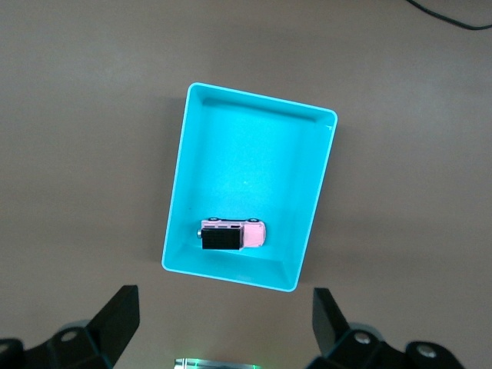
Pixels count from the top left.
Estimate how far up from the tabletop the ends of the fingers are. 40.2 centimeters.
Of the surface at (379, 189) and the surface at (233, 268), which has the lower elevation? The surface at (379, 189).
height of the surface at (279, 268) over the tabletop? 4.1 centimeters.
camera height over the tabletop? 55.4 centimeters.
